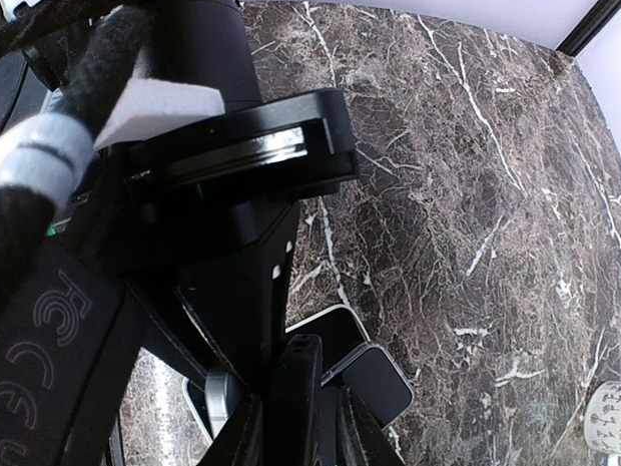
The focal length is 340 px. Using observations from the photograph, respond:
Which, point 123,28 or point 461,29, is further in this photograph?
point 461,29

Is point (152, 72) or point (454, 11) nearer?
point (152, 72)

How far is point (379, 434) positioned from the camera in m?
0.069

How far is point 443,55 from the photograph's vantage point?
15.19 inches

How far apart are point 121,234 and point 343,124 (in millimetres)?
54

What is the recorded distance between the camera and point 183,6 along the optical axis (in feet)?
0.225

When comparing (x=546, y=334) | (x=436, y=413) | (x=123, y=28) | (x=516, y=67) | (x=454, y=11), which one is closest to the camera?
(x=123, y=28)

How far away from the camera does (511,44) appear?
424 millimetres

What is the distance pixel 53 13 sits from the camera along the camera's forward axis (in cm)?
4.7

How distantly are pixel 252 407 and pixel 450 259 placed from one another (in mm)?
268

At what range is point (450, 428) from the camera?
0.854 feet

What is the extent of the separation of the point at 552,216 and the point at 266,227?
0.394m

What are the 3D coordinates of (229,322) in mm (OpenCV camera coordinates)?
(-20, 22, 81)

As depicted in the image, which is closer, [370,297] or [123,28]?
[123,28]

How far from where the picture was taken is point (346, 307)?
27.0 centimetres

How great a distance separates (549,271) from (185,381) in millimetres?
377

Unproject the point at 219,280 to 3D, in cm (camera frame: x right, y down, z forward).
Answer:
(-2.0, 1.1, 7.4)

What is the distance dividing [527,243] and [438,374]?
0.174 meters

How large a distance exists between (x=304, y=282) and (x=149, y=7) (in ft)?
0.790

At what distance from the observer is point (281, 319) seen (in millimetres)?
122

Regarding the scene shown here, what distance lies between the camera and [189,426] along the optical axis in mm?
236

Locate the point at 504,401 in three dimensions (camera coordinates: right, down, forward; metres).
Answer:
(0.191, 0.164, 0.272)

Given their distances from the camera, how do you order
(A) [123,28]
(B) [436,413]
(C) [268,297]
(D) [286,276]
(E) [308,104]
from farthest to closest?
1. (B) [436,413]
2. (D) [286,276]
3. (C) [268,297]
4. (E) [308,104]
5. (A) [123,28]
